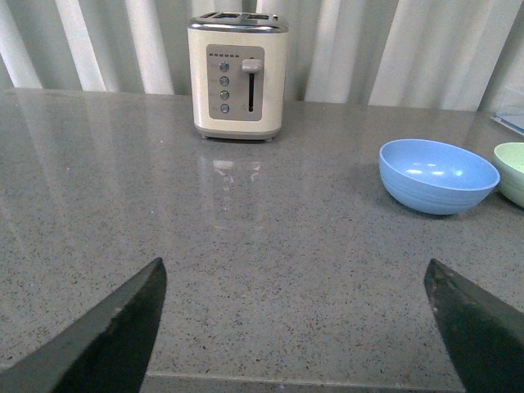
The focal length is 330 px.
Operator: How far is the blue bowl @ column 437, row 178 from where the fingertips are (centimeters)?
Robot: Around 40.3 cm, I'd say.
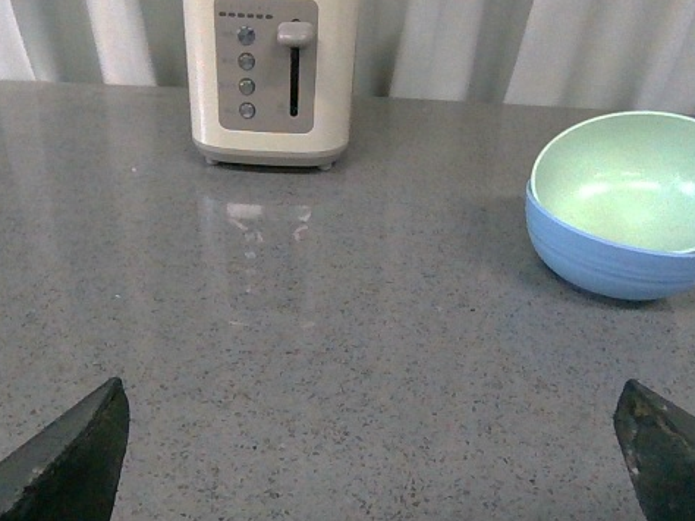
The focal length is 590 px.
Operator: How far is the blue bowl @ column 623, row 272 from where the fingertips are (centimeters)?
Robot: Around 30.3 cm, I'd say.
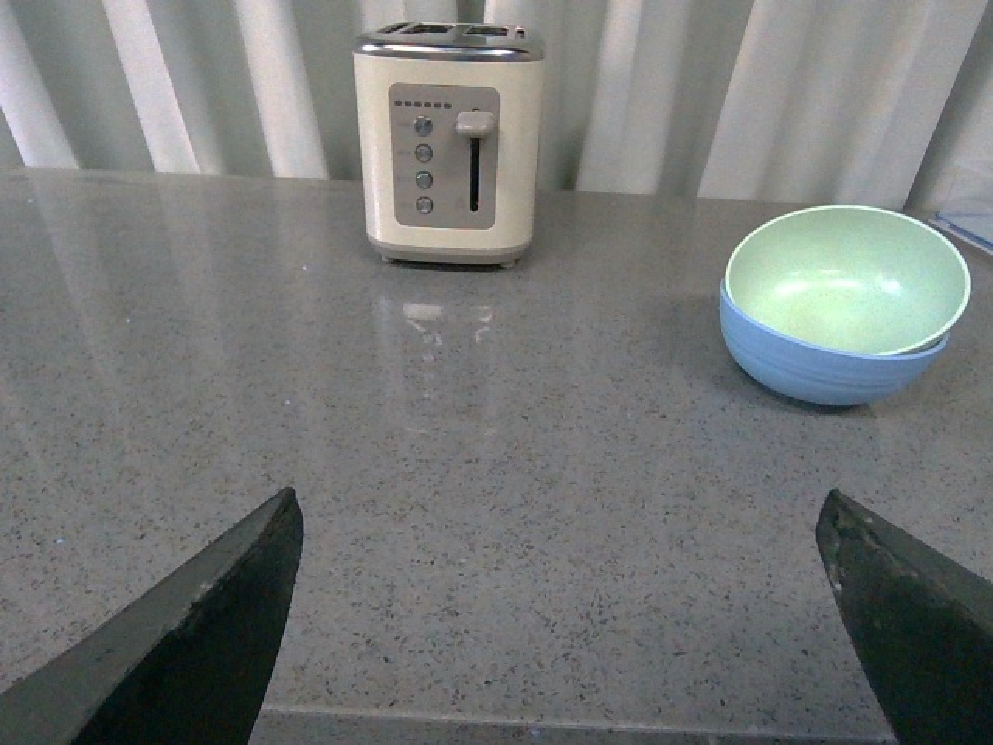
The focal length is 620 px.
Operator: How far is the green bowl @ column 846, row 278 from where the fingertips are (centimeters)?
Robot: Around 40.7 cm, I'd say.
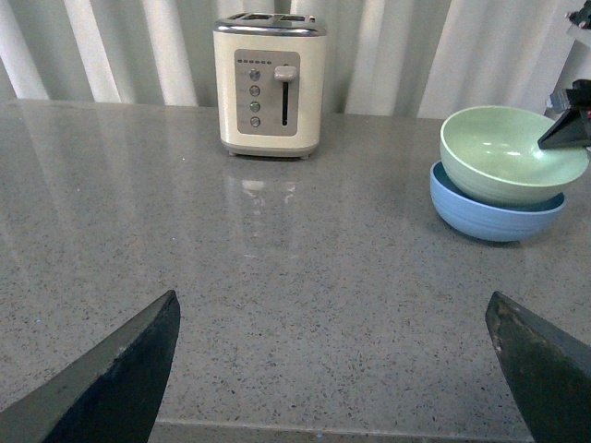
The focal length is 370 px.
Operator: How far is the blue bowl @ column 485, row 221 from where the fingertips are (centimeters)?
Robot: Around 30.1 cm, I'd say.
